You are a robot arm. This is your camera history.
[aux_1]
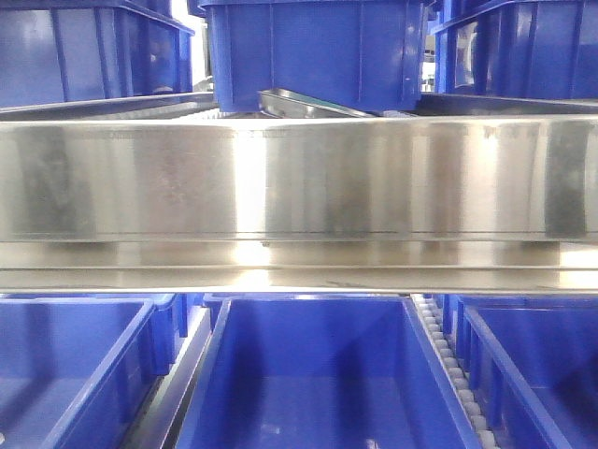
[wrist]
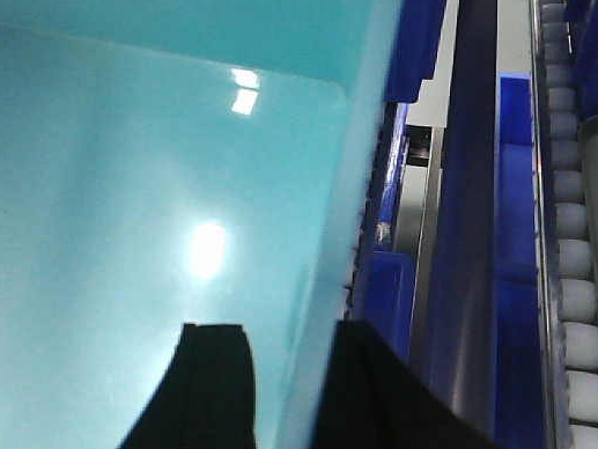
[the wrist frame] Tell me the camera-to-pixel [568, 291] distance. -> ~42.5 centimetres.
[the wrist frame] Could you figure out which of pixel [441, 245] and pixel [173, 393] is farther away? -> Pixel [441, 245].
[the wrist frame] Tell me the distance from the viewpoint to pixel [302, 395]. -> ~9.5 centimetres.
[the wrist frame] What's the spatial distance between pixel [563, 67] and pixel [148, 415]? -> ~58.3 centimetres.
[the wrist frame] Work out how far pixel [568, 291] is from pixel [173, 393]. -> ~39.7 centimetres.
